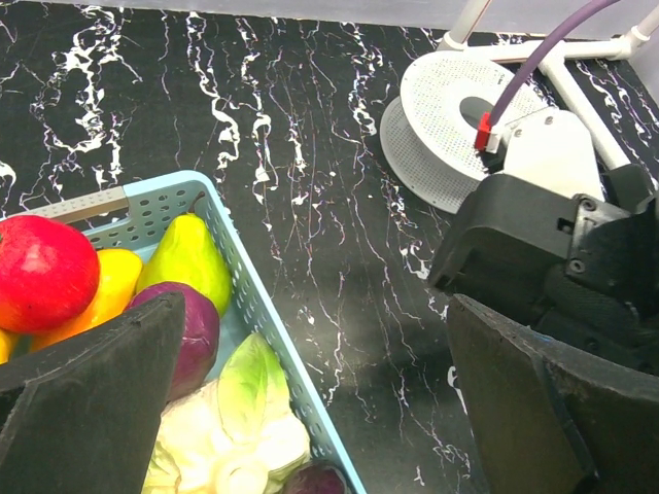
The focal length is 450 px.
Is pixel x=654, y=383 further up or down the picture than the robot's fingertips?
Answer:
Pixel x=654, y=383 is further down in the picture.
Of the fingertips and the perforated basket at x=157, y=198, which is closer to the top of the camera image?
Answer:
The perforated basket at x=157, y=198 is nearer the top of the camera image than the fingertips.
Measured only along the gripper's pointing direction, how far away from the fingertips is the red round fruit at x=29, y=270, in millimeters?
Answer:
Close to 79 mm.
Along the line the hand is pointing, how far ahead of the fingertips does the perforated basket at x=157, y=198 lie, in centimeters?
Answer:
17.4 cm.
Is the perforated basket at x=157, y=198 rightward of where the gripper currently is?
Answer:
No
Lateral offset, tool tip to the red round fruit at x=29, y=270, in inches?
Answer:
6.8 in left or so.
